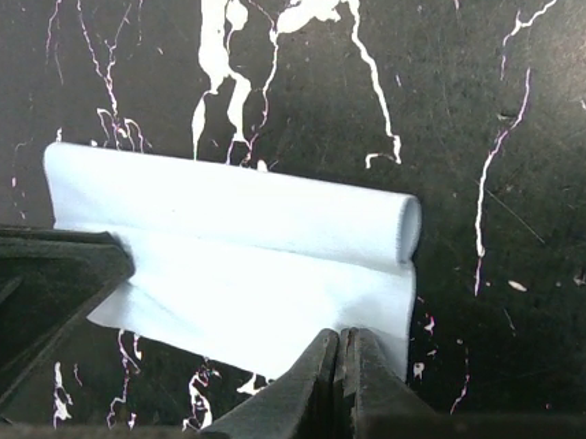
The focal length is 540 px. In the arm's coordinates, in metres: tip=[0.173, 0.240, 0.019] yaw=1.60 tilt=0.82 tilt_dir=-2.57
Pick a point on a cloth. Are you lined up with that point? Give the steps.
Cloth: pixel (247, 265)
Going straight down, the gripper lands at: (350, 332)
Offset right in the image ≈ -0.035 m
Offset up in the image ≈ 0.016 m
Image right, in the arm's axes = (cos(yaw), sin(yaw)) = (cos(1.60), sin(1.60)) = (-0.029, 1.000)
Image up, in the arm's axes = (-sin(yaw), cos(yaw)) = (-1.000, -0.029)
Move = offset right × image right + offset up × image up = -0.035 × (-0.029, 1.000) + 0.016 × (-1.000, -0.029) = (-0.015, -0.035) m
Goal = tip + move = (0.173, 0.240) + (-0.015, -0.035) = (0.158, 0.205) m
Length of the move = √((-0.015)² + (-0.035)²) = 0.038 m
Lined up (within 0.02 m)? 0.038 ≥ 0.02, so no
